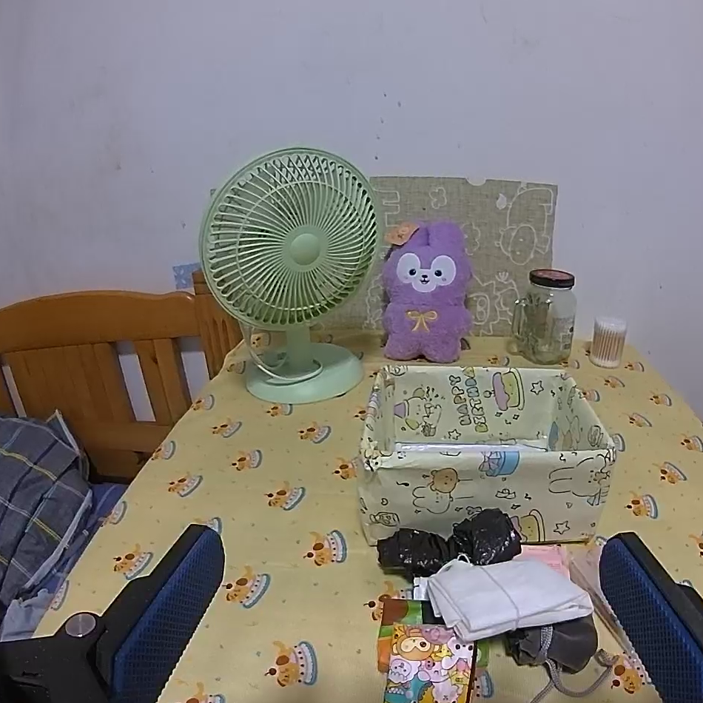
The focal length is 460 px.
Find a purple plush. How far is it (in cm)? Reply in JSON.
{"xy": [427, 274], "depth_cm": 67.6}
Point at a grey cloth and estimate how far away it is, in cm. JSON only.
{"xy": [32, 497], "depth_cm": 64.9}
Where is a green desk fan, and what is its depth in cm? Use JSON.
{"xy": [291, 230], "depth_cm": 45.0}
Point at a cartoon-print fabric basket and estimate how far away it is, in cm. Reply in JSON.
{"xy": [443, 464], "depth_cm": 32.0}
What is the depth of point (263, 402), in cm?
59.5
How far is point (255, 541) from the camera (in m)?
0.372
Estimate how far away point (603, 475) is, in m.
0.329
